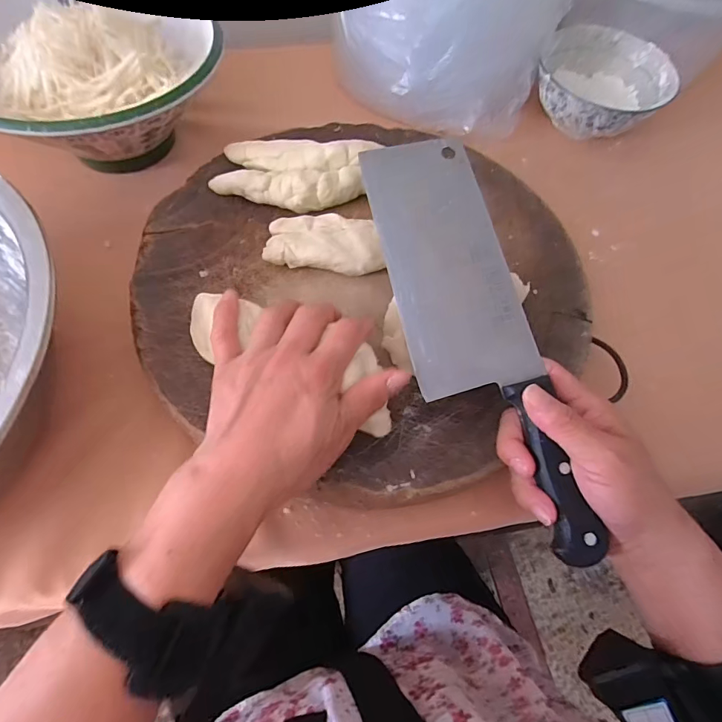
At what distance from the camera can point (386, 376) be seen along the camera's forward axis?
0.255 m

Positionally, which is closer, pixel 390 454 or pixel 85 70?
pixel 390 454

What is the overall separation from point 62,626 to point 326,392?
15.4cm

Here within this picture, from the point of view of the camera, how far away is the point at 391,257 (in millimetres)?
289

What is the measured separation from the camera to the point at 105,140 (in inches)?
13.81

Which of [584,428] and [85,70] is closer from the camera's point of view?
[584,428]

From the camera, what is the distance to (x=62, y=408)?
0.311m

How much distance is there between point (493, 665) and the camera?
0.337 metres

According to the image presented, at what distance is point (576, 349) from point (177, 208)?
342 millimetres

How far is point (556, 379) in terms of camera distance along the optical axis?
27.5cm

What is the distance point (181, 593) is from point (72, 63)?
411 millimetres

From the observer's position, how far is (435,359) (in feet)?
0.898

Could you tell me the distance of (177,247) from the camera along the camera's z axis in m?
0.345

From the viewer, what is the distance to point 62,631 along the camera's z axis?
18.1 cm

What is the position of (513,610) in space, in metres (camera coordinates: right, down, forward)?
(0.318, 0.521, 0.899)

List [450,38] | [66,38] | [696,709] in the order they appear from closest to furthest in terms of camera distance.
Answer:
1. [696,709]
2. [66,38]
3. [450,38]

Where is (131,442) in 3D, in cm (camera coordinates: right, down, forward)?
(-16.4, 5.8, 31.0)

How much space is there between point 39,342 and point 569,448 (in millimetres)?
298

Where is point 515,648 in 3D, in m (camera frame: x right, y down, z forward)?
(0.142, 0.263, 0.395)

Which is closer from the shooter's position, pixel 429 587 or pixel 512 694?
pixel 512 694

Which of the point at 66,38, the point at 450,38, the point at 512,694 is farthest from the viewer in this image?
the point at 450,38

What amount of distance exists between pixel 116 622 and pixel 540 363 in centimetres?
26.2
